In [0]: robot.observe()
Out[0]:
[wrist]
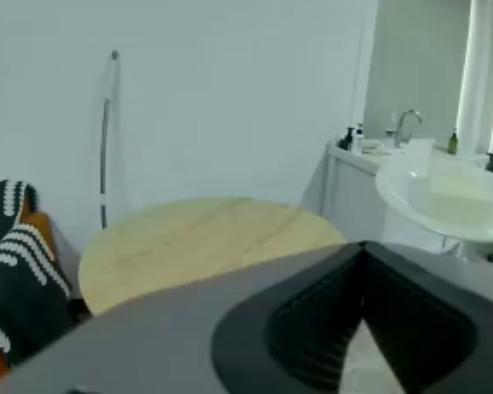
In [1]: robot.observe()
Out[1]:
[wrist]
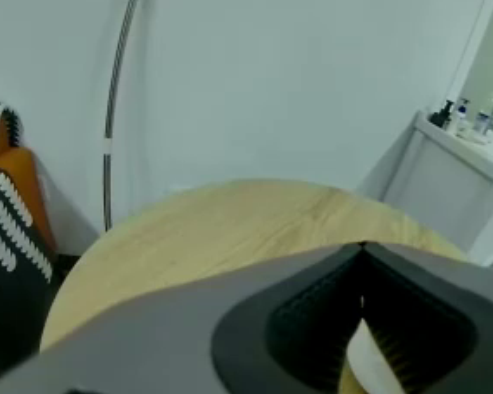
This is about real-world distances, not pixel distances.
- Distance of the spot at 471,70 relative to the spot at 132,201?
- about 1538 mm
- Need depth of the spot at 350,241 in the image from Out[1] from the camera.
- about 405 mm
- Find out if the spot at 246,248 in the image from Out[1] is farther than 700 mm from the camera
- no
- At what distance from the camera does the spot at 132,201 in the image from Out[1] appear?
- about 873 mm
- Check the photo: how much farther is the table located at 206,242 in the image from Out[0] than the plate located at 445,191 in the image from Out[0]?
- about 479 mm
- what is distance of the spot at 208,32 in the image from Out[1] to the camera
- about 595 mm
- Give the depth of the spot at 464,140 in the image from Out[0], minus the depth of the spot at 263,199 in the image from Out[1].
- 1442 mm
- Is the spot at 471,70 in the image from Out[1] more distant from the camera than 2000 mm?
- no
